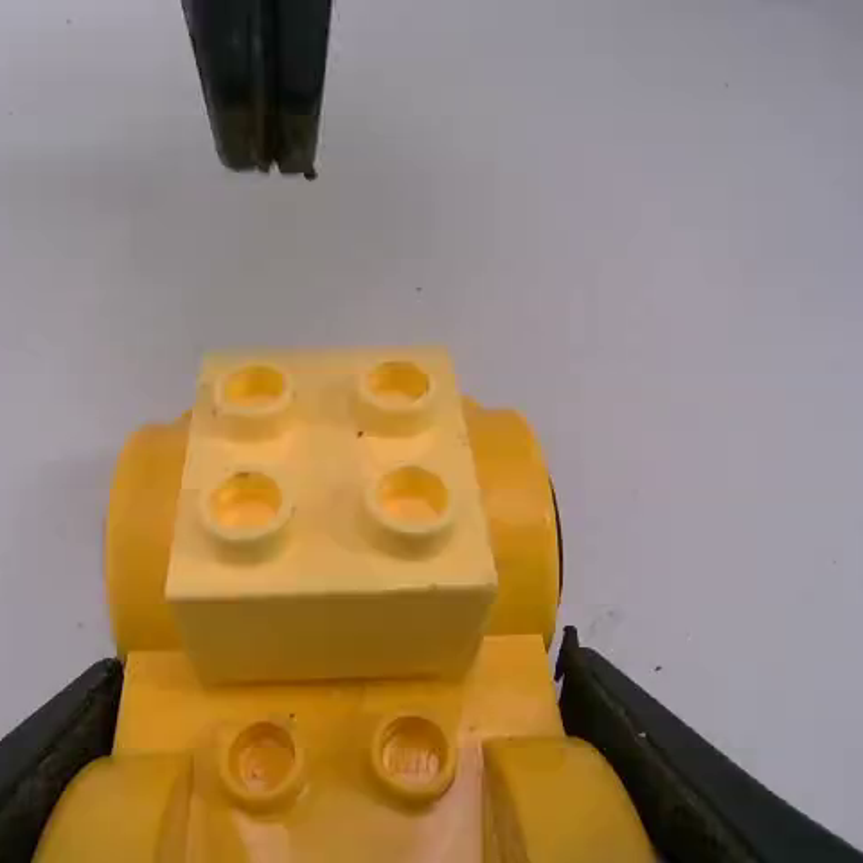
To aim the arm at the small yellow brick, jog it 1 mm left and 33 mm up.
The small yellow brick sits 68 mm from the camera.
